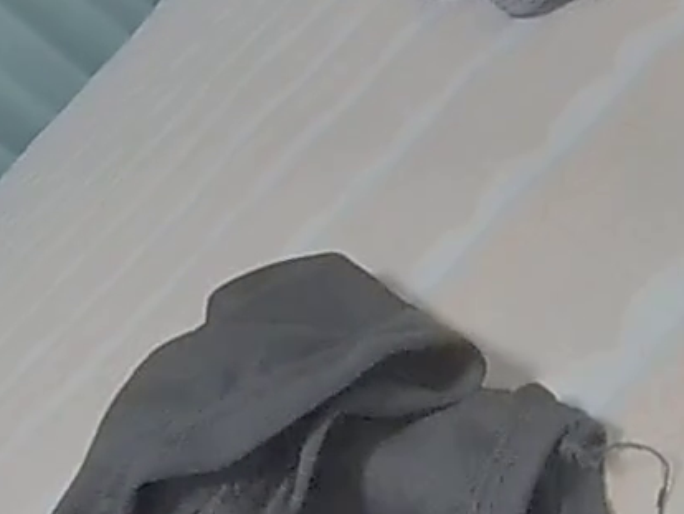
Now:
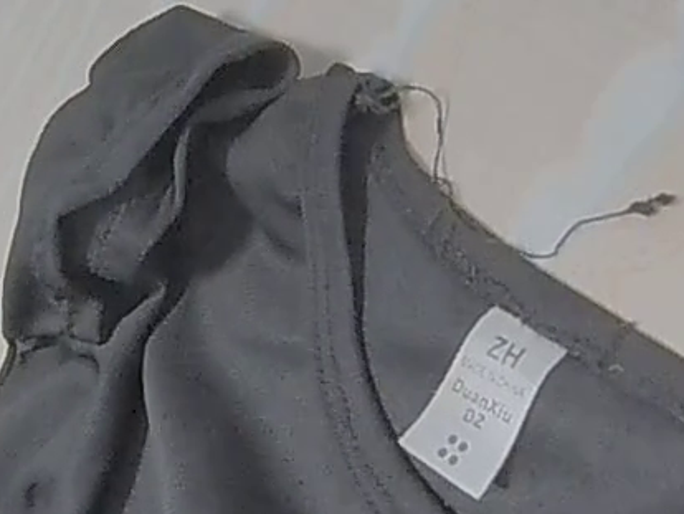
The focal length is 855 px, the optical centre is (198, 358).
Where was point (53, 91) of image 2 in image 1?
[161, 310]
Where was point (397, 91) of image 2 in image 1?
[609, 441]
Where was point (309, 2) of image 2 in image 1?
[498, 291]
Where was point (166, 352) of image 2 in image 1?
out of view
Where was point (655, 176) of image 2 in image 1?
out of view
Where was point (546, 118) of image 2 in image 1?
out of view
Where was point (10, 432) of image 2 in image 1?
out of view
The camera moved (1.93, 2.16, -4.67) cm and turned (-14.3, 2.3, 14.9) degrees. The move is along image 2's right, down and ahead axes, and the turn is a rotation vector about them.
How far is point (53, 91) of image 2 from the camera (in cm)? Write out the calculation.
Same point in image 1: (161, 310)
Lens distortion: too large to triangulate
Estimated depth ≈ 41.6 cm
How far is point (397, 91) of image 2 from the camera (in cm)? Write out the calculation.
Same point in image 1: (609, 441)
Lens distortion: too large to triangulate
Estimated depth ≈ 19.8 cm
